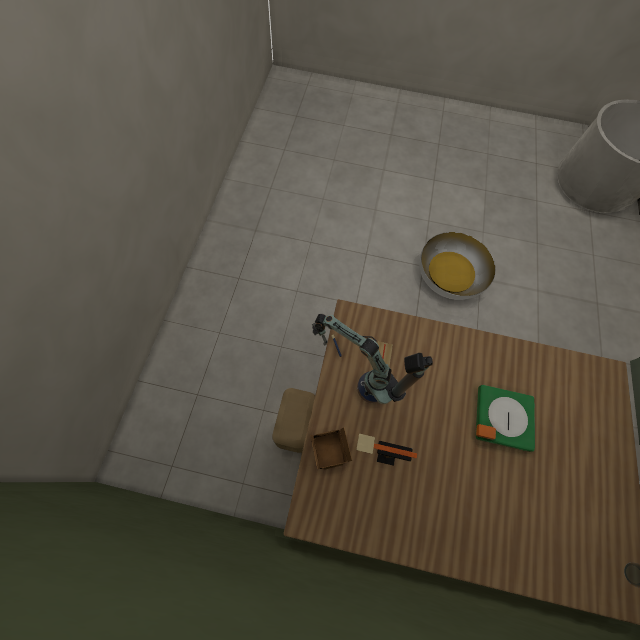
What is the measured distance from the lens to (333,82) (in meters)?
4.16

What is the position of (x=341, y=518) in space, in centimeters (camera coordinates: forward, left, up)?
(183.0, -10.5, -96.6)

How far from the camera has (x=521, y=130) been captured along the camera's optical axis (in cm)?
399.1

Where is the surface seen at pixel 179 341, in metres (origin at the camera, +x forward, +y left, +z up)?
(2.902, 1.085, -0.166)

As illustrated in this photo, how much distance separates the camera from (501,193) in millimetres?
3633

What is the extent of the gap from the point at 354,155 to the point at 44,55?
9.025ft

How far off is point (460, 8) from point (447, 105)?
85.7cm

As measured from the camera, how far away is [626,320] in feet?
10.32

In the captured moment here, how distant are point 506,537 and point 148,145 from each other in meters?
2.90

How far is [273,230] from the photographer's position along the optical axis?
3347mm

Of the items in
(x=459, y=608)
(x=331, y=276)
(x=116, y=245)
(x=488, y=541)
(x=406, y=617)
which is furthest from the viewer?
(x=331, y=276)

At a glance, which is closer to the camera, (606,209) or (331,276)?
(331,276)

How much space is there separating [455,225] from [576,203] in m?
1.24

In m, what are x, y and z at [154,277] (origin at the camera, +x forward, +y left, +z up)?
(2.681, 1.180, 0.303)

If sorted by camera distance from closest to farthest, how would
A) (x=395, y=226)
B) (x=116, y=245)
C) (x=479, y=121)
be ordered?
(x=116, y=245) < (x=395, y=226) < (x=479, y=121)

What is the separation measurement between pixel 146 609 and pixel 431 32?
15.151ft

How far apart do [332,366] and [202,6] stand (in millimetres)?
2546

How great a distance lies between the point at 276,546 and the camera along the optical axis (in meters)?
1.78

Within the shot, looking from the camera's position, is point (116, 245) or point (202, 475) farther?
point (202, 475)

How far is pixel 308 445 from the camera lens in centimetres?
195.7

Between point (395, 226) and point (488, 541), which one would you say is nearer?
point (488, 541)

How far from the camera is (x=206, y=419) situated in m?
2.68

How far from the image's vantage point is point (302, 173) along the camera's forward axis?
3623mm
